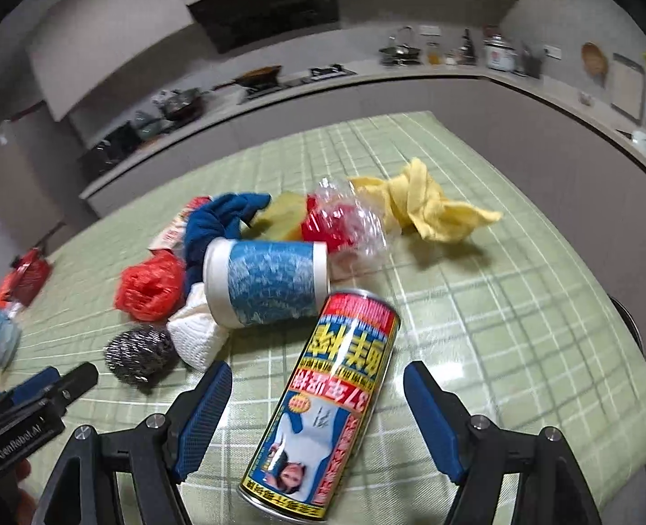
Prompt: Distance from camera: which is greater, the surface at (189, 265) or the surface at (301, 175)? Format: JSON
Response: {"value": "surface at (301, 175)"}

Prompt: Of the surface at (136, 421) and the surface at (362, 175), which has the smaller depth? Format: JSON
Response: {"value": "surface at (136, 421)"}

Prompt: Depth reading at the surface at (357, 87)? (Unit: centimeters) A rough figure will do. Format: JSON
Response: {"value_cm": 137}

